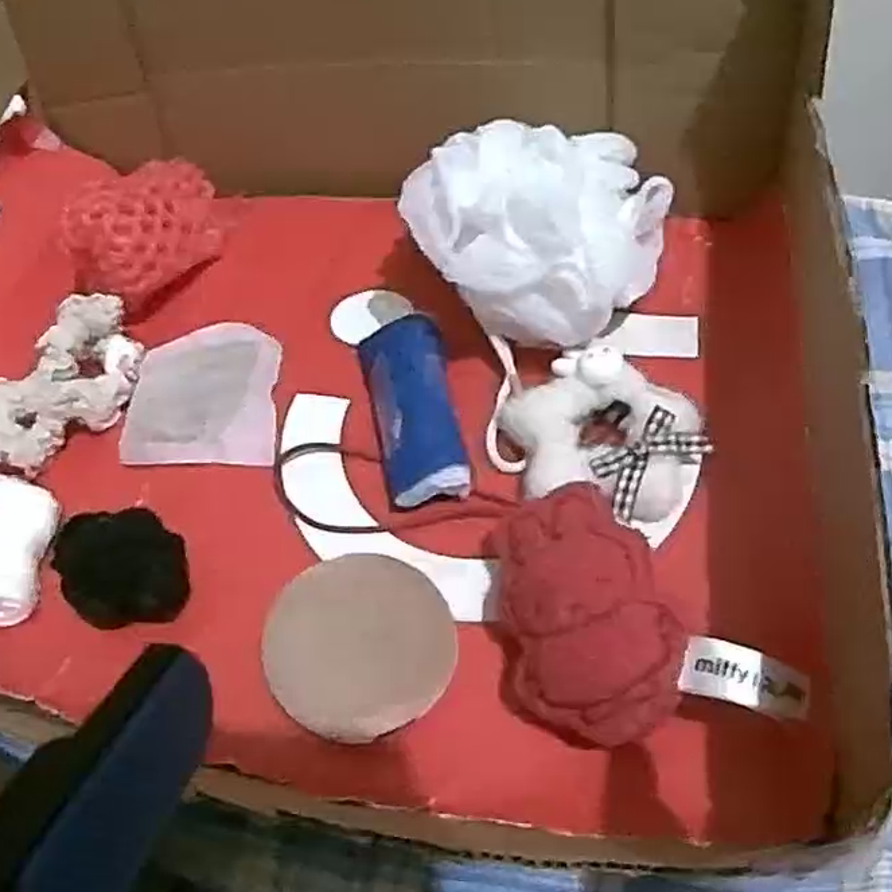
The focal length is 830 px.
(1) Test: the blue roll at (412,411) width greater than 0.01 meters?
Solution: Yes
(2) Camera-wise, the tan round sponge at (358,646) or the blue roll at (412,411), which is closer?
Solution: It's the tan round sponge.
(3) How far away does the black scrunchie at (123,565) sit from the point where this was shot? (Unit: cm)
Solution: 20.5 centimeters, roughly.
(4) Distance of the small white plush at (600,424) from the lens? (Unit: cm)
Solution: Depth: 25.4 centimeters.
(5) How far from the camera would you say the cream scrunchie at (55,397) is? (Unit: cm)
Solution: About 25.3 centimeters from the camera.
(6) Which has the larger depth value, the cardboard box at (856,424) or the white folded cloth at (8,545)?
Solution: The more distant is the white folded cloth.
